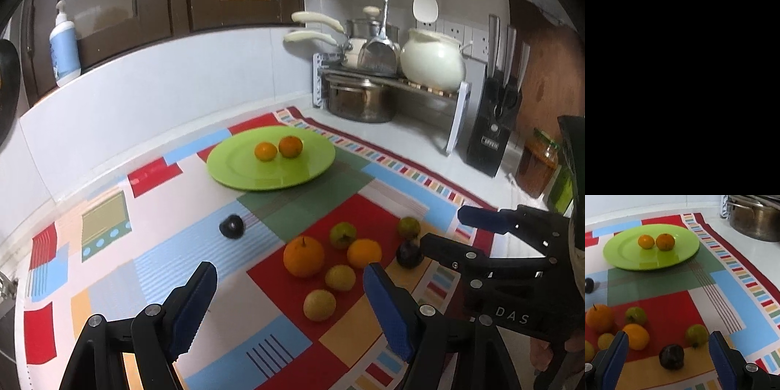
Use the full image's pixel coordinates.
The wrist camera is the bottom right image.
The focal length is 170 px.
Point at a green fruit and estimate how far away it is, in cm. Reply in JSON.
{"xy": [696, 335], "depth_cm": 19.0}
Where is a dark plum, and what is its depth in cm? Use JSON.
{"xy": [672, 357], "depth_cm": 16.9}
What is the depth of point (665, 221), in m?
0.494
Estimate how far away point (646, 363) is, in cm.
18.6
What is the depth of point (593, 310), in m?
0.207
